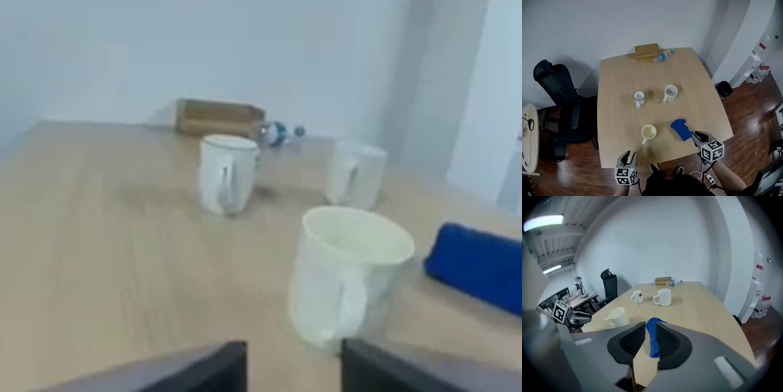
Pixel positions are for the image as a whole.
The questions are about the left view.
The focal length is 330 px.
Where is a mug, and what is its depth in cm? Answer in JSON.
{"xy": [344, 272], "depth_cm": 21.4}
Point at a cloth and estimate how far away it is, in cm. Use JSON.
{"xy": [494, 272], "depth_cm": 30.2}
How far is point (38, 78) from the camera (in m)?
0.713
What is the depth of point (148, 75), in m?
0.841
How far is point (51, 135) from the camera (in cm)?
64.7
